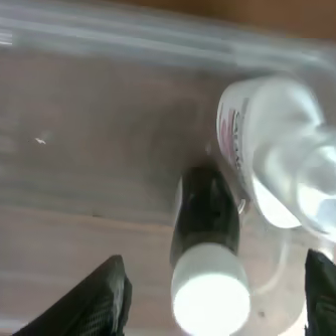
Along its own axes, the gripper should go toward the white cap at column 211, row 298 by 0.004 metres right and 0.028 metres down.
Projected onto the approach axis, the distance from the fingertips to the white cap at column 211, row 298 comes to 0.016 metres.
